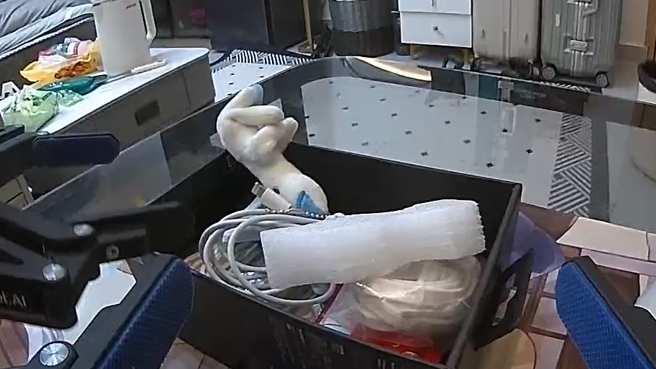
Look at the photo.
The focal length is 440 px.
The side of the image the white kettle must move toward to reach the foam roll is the right.
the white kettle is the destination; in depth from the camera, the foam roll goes farther
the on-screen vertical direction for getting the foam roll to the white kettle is up
